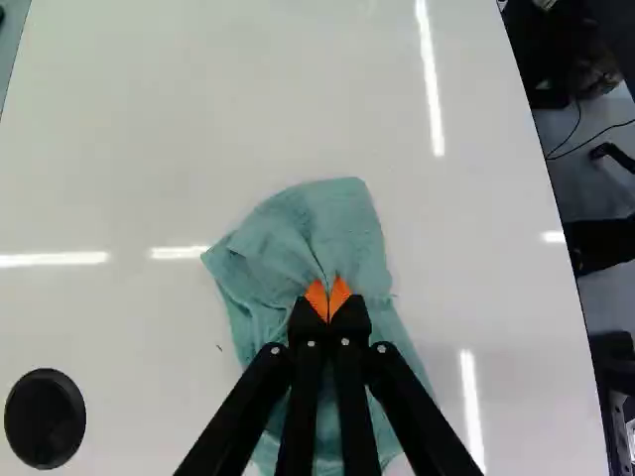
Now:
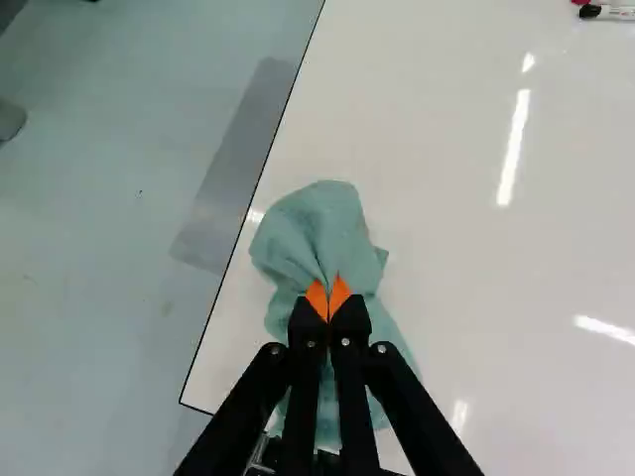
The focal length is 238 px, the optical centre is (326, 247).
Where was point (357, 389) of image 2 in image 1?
on the gripper
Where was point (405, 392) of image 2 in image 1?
on the gripper
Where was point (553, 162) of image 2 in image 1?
[312, 173]
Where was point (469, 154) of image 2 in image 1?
[203, 202]
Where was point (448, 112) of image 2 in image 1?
[168, 155]
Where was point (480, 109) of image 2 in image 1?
[208, 136]
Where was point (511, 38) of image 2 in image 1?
[234, 23]
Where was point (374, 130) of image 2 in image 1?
[80, 214]
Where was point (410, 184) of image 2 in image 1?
[135, 272]
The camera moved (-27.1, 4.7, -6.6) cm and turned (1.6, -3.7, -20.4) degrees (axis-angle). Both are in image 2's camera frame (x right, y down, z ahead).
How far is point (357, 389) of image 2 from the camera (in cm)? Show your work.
Same point in image 1: it moves with the camera, so can't triangulate
Estimated depth ≈ 10.4 cm
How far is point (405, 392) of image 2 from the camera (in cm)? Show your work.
Same point in image 1: it moves with the camera, so can't triangulate
Estimated depth ≈ 10.1 cm
